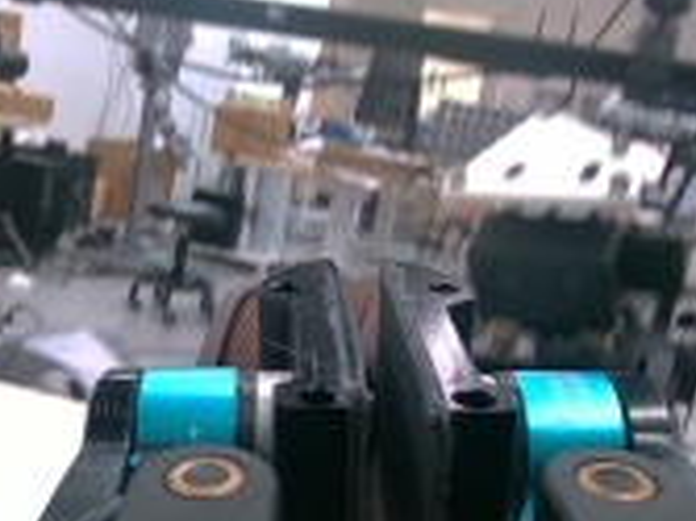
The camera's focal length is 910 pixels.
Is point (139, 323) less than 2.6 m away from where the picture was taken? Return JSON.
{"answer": false}
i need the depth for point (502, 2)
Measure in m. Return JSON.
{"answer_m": 4.54}
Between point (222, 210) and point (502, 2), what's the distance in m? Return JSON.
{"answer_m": 1.68}
